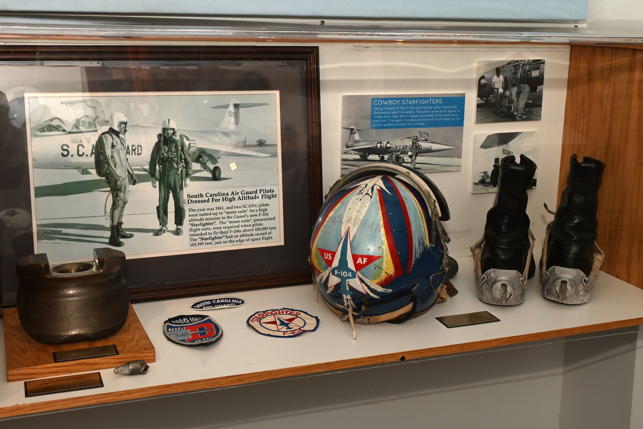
the black and white photograph of ground crew at x=154, y=172 range from camera: 1.6 metres
depth order the spot at pixel x=480, y=65 vs the metal engine part at x=72, y=297 - farther: The spot at pixel x=480, y=65
distance camera to the spot at pixel x=405, y=81: 1.8 metres
camera range to the black leather combat boot at x=507, y=238: 1.6 metres
the black leather combat boot at x=507, y=238 → the black and white photograph of ground crew at x=154, y=172 length: 0.7 metres
